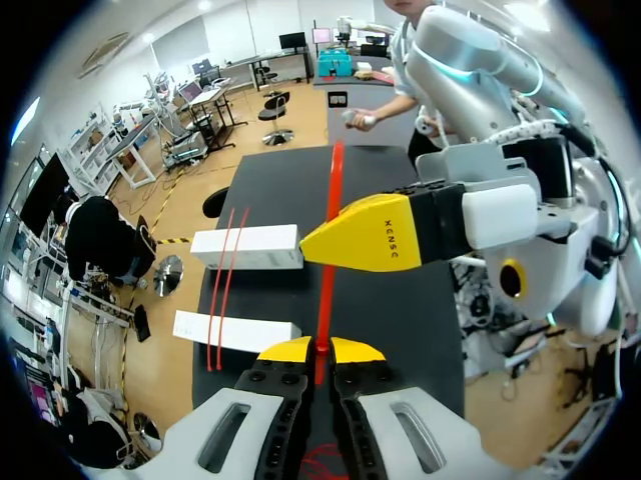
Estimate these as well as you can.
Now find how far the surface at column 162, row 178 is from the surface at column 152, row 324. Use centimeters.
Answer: 198 centimeters
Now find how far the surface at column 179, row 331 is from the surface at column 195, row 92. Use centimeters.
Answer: 256 centimeters
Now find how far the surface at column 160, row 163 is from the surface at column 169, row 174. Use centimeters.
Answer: 61 centimeters
